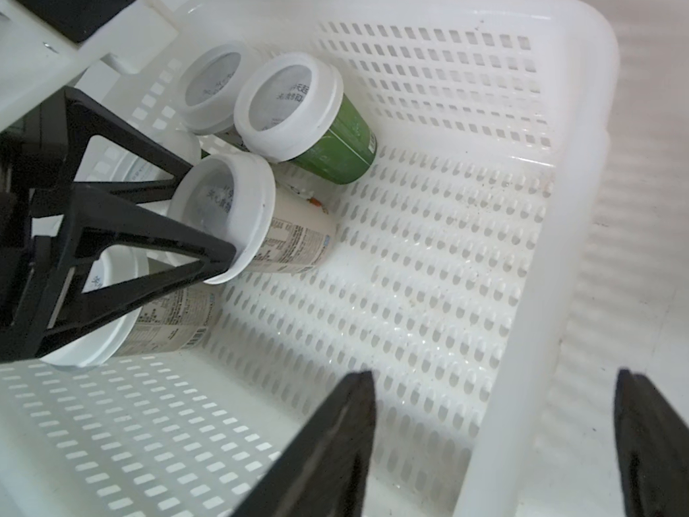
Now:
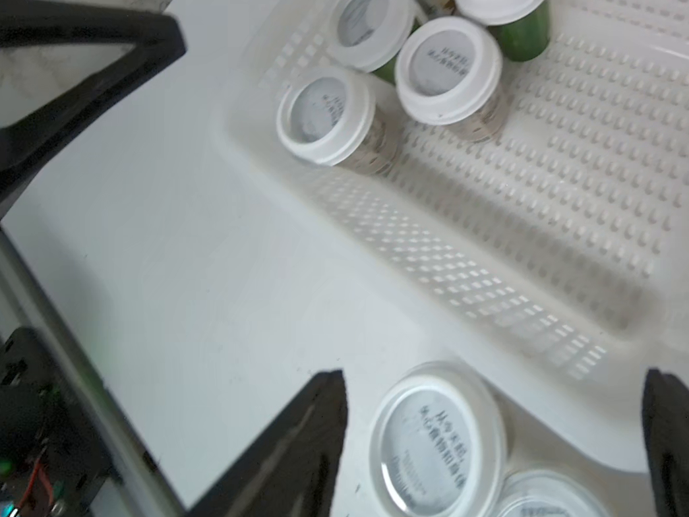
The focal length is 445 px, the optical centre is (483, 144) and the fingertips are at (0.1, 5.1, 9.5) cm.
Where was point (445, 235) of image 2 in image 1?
[255, 417]
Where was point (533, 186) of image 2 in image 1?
[356, 333]
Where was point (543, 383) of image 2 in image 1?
out of view
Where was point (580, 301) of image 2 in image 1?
[405, 478]
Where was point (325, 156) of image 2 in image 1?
[87, 358]
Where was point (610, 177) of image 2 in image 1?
[435, 308]
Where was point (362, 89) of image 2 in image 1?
[132, 262]
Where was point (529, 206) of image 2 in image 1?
[352, 360]
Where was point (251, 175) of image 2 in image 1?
out of view
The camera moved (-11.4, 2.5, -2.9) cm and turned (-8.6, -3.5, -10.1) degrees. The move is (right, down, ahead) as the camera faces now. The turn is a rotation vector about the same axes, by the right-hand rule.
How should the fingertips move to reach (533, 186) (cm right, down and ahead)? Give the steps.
Same point in image 1: (356, 333)
Lens distortion: small
With the camera's turn undone = (356, 333) rotated by (8.6, 3.5, 10.1) degrees = (367, 235)
Parallax in x = 367 - 533 = -166 px
Pixels from centre = 367 - 483 = -116 px
Depth = (focal length * move right - pixels from centre * move ahead) / parallax = (445 * (-11.4) - (-116) * (-2.9)) / (-166) = (-5073 - 336.4) / (-166) = -5409.4 / (-166) = 32.6 cm
Right of the camera: about 3.7 cm
Down from the camera: about 2.9 cm
From the fingertips = (right, down, depth) - fingertips = (3.7, 2.9, 32.6) - (0.1, 5.1, 9.5) = (3.6, -2.2, 23.1) cm
Between the fingers? no
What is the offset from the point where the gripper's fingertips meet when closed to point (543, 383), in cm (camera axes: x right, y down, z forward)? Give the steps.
Same point in image 1: out of view, so can't triangulate
Depth: about 18.2 cm
Right of the camera: about 2.5 cm
Down from the camera: about 9.1 cm
From the fingertips = (right, down, depth) - fingertips = (2.5, 9.1, 18.2) - (0.1, 5.1, 9.5) = (2.4, 4.0, 8.7) cm
Between the fingers? no
